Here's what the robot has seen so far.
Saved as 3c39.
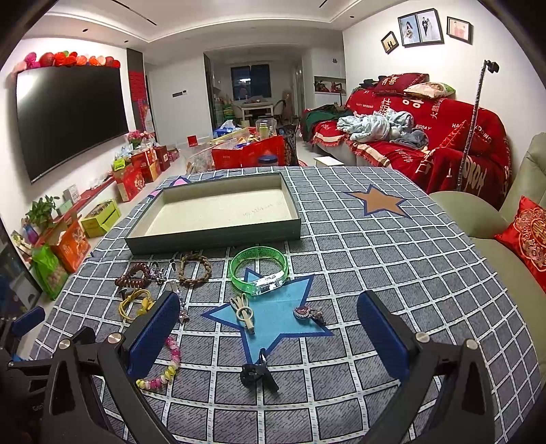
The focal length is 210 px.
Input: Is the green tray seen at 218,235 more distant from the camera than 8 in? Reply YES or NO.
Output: YES.
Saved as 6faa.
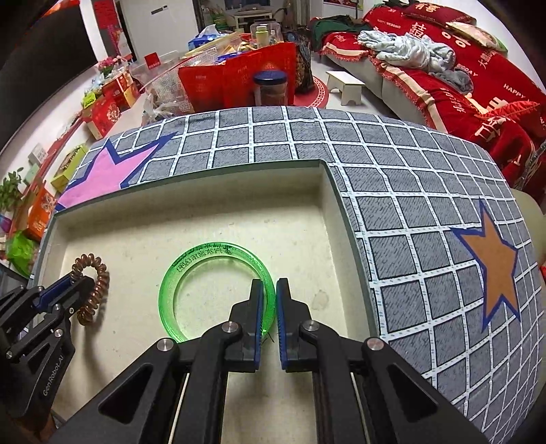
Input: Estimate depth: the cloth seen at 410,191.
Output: 6.6 in.
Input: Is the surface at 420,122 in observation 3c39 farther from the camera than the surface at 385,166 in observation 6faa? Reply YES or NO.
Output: YES.
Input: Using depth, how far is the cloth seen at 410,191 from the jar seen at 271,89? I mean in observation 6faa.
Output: 17.9 in.
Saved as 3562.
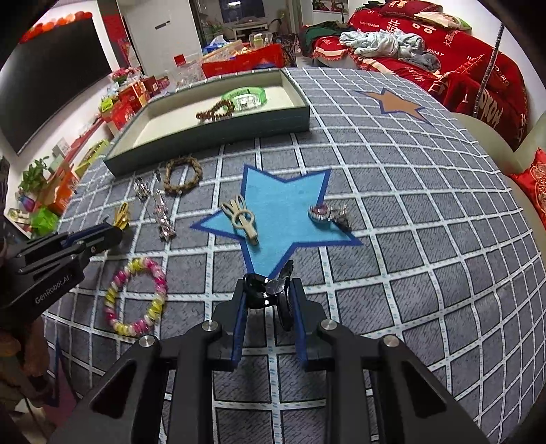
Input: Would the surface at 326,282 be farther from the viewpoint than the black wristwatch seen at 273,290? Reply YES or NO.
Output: YES.
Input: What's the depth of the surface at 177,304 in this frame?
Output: 5.6 in.
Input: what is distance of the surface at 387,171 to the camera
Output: 7.3 in.
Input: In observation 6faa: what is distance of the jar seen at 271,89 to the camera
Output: 17.7 in.
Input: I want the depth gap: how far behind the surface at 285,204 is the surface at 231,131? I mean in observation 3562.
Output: 1.9 in.
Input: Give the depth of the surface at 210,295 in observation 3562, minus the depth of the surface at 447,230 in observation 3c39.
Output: -6.2 in.
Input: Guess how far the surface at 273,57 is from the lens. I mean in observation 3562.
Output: 25.9 in.
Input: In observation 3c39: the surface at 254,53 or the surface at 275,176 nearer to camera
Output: The surface at 275,176.
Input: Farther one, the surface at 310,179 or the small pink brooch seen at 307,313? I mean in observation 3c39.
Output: The surface at 310,179.
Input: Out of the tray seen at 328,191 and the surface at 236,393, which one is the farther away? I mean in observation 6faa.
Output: The tray seen at 328,191.
